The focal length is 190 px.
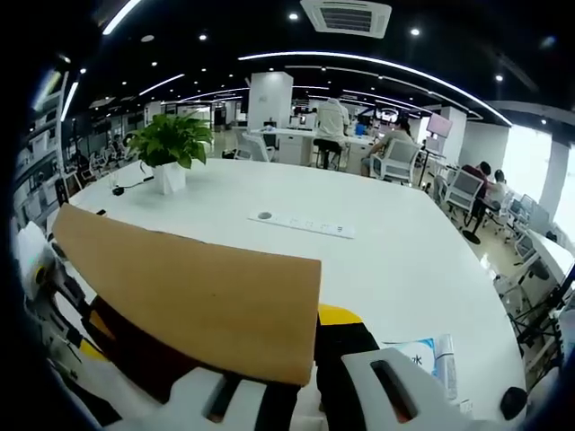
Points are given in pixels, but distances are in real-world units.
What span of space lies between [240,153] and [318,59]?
11.378 feet

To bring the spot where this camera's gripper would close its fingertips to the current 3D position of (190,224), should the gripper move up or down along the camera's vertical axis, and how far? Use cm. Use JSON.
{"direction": "up", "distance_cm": 3.9}

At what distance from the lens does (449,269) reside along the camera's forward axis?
37.2 centimetres

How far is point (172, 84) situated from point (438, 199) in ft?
24.77

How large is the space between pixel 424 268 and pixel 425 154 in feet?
11.15

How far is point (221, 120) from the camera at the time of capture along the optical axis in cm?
517.2

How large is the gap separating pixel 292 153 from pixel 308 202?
106.33 inches

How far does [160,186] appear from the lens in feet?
1.96

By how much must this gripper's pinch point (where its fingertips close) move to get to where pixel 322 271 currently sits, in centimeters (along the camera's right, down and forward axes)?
(3.0, 4.9, 23.8)

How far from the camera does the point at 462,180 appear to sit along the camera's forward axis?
1.82 metres

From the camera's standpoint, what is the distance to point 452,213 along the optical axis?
227.8 cm

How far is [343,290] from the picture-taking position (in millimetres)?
325

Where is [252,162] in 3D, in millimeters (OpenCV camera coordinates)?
(-292, -333, 1045)

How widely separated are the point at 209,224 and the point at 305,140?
2883mm

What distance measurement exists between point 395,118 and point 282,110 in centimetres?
344.1

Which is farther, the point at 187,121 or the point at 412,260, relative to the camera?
the point at 187,121

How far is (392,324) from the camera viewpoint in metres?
0.26

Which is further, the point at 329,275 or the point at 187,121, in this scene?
the point at 187,121

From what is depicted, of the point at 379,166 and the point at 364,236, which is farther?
the point at 379,166

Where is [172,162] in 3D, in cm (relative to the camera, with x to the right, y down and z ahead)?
(-47.8, -20.8, 56.0)

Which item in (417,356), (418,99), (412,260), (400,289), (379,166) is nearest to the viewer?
(417,356)

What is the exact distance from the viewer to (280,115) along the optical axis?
4883 millimetres

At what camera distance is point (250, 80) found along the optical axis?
4453 millimetres

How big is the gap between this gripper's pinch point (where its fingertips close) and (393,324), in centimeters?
22.8

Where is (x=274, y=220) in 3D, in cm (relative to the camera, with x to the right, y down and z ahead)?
(-7.5, 0.4, 51.5)

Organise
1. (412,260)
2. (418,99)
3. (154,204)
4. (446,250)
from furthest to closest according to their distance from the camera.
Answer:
(418,99) → (154,204) → (446,250) → (412,260)

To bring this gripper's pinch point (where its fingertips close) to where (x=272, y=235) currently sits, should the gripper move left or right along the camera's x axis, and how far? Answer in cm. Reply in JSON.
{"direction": "left", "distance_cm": 8.2}
